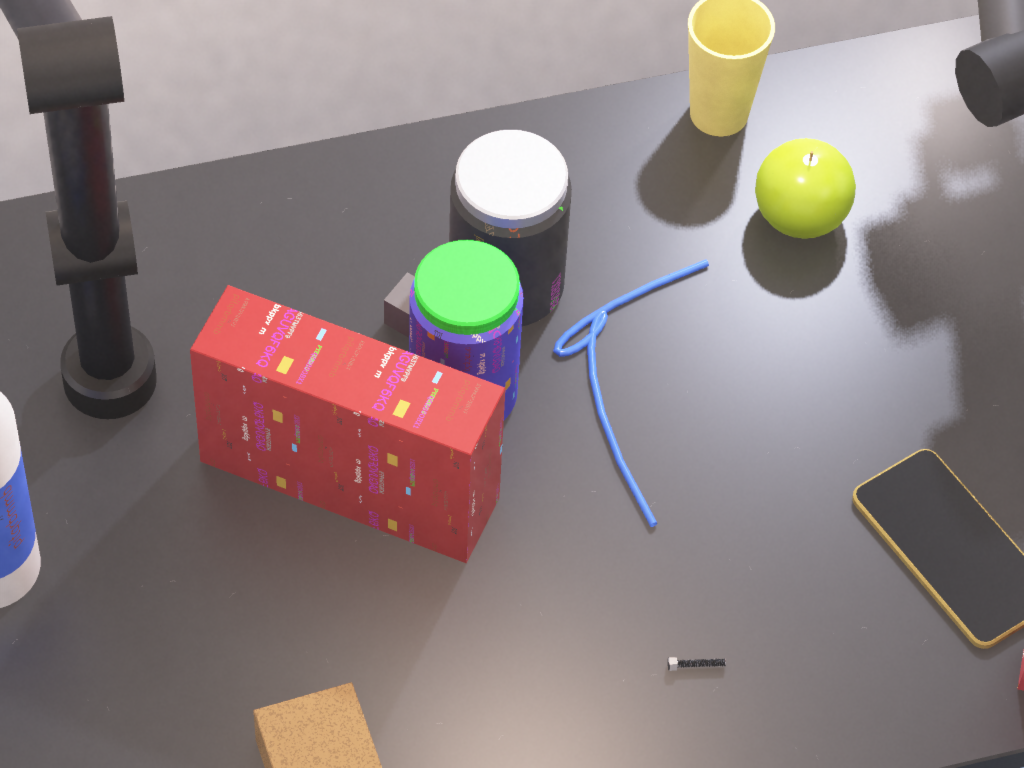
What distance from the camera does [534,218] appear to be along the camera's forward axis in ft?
7.59

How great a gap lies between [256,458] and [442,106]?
79.6cm

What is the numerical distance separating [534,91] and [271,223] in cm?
63.3

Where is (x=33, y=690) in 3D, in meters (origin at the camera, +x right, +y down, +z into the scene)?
(-0.338, 0.217, 2.242)

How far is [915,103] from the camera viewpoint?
8.399ft

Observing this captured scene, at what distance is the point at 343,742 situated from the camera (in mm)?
2175

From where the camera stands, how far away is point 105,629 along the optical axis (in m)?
2.27

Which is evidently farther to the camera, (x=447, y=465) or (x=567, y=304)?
(x=567, y=304)

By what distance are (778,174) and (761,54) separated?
0.10m

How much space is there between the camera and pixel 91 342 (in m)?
2.31

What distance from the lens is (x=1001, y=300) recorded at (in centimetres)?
245.5

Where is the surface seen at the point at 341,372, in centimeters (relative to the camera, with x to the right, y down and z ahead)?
(-11.9, -0.8, 221.9)

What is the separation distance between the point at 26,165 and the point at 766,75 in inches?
29.67

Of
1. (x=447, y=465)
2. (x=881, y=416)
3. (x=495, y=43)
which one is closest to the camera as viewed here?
(x=447, y=465)

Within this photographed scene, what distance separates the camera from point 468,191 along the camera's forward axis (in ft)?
7.61

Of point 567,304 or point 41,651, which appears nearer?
point 41,651

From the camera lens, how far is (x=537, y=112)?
2.54 m
